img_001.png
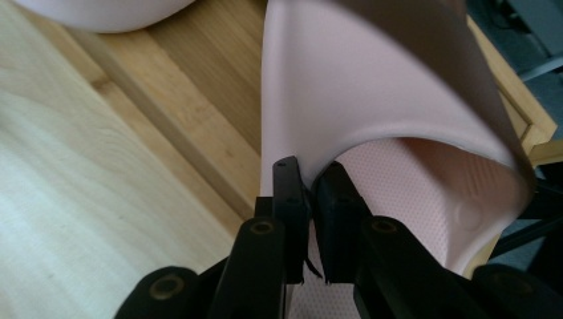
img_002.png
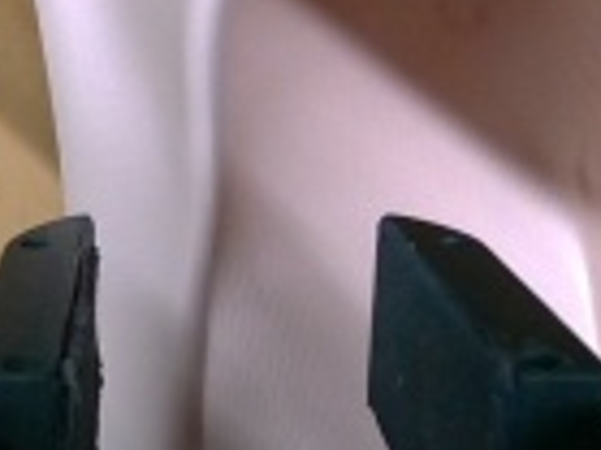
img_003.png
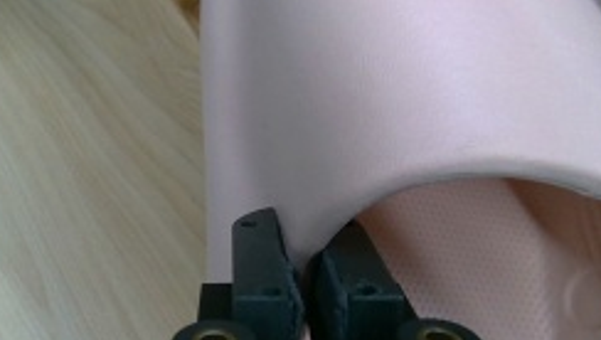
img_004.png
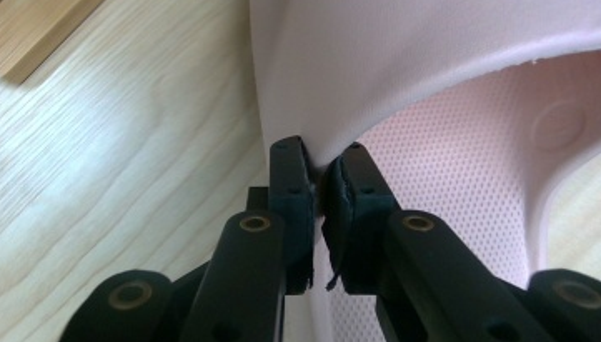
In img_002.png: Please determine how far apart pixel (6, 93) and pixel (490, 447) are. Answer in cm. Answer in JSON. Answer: {"answer_cm": 12.3}
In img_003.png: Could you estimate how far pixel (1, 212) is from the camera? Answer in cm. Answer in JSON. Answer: {"answer_cm": 31.3}
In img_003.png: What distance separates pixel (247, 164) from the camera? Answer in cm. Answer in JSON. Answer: {"answer_cm": 13.1}
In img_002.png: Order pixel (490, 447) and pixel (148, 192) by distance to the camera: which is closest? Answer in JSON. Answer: {"answer": "pixel (490, 447)"}
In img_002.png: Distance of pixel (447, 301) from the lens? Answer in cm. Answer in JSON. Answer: {"answer_cm": 8.8}
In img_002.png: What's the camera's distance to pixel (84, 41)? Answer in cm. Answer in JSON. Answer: {"answer_cm": 17.5}
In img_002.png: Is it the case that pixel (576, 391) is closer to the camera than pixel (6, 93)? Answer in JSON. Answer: {"answer": true}
